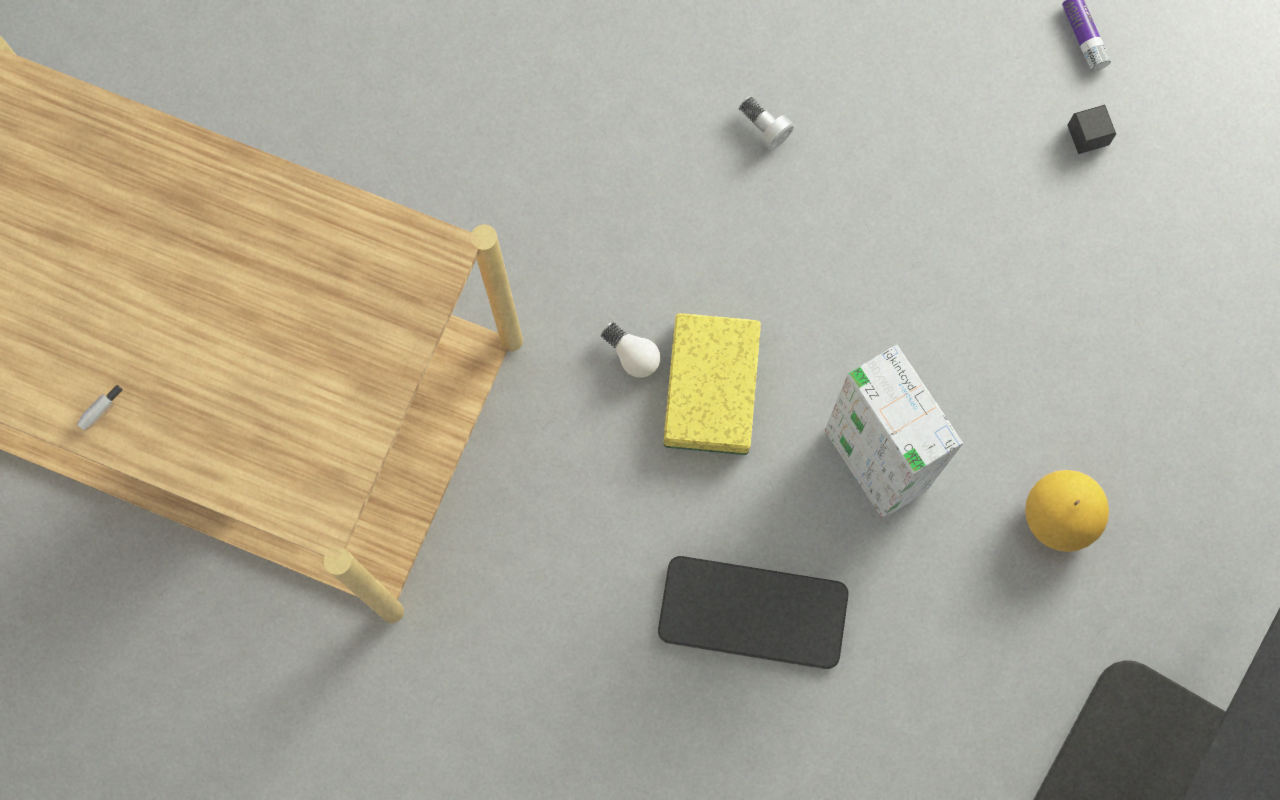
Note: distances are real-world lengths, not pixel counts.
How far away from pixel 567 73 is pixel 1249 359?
24.25 inches

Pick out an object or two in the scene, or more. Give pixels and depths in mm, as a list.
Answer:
- bulb (632, 351): 1463 mm
- plug (98, 409): 1205 mm

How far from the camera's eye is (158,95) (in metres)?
1.552

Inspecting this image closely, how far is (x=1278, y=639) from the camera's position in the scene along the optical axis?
51.95 inches

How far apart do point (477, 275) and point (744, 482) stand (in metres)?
0.281

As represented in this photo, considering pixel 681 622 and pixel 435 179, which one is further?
pixel 435 179

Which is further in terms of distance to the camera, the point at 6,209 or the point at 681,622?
the point at 681,622

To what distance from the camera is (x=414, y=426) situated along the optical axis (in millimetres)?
1473

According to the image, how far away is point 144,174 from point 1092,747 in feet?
2.708

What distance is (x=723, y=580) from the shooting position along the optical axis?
1.441 metres

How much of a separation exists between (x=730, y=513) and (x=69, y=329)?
532mm

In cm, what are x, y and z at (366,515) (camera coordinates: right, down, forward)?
(-21.9, 9.2, 145.5)

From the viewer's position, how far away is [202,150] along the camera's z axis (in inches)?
49.63

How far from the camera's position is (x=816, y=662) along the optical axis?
4.675ft

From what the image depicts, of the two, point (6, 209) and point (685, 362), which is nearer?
point (6, 209)

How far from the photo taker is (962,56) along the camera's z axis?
1556 millimetres

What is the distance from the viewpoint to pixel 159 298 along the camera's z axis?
1235 mm

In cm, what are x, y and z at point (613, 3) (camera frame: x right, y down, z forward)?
(-2.3, -34.2, 157.0)
